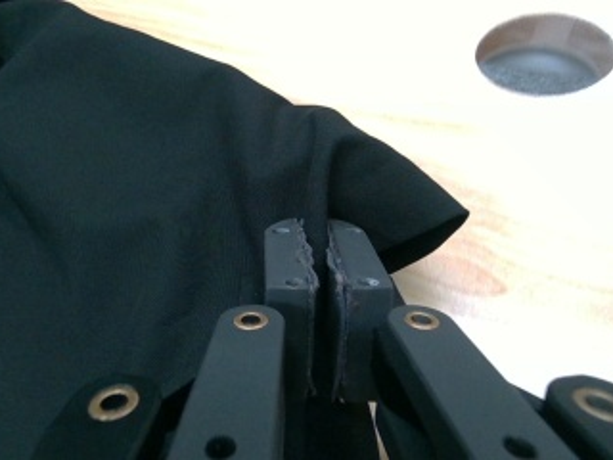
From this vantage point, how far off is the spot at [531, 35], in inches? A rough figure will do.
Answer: 7
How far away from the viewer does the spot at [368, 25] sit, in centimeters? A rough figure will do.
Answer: 21
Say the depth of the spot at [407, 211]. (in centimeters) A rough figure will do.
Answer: 10
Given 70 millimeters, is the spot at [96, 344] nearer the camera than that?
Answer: no
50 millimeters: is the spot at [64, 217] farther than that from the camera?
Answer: yes
